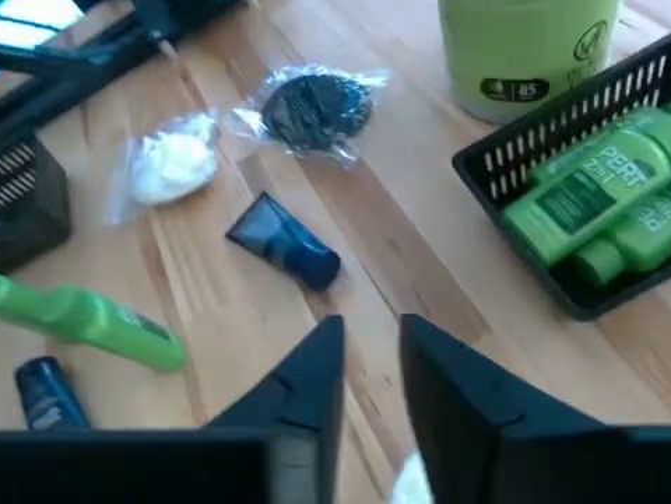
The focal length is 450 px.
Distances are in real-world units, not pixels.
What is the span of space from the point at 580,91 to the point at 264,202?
21.8cm

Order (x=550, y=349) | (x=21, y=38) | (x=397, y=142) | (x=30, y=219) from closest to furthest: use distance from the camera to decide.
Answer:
(x=550, y=349) → (x=397, y=142) → (x=30, y=219) → (x=21, y=38)

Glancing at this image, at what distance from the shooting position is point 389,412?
254 millimetres

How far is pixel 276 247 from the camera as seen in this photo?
0.306m

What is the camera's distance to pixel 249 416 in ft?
0.196

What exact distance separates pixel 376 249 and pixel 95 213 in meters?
0.269

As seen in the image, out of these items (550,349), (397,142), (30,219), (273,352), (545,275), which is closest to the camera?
(545,275)

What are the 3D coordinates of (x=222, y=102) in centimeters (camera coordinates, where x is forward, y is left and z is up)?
(42.4, 10.6, 14.0)

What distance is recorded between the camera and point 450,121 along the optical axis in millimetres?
332

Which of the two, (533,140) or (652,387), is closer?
(652,387)

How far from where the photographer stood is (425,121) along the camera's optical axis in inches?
13.35

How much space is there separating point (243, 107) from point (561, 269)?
0.298 metres

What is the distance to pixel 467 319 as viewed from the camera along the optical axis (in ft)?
0.865

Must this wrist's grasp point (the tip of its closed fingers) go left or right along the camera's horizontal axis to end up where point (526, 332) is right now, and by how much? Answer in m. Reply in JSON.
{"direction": "right", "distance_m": 0.095}

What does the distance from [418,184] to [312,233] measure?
0.270ft

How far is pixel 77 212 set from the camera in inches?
16.40

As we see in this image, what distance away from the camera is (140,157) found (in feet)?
1.283

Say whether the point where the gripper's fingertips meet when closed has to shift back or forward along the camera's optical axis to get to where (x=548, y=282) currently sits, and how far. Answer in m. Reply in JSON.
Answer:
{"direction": "forward", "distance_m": 0.103}

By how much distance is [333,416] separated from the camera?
0.074 metres

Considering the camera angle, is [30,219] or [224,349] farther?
[30,219]

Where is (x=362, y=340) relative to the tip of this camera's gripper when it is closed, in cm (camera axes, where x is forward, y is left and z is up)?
(16.8, -0.6, -3.6)

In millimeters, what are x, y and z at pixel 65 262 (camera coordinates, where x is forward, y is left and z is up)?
(391, 236, -9)

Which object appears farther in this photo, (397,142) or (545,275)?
(397,142)

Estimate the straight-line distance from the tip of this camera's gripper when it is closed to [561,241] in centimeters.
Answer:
16.0

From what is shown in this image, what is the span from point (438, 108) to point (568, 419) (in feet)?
1.029

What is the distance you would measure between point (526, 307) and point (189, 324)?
0.223m

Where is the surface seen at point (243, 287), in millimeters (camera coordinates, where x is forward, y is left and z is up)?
(322, 65, -25)
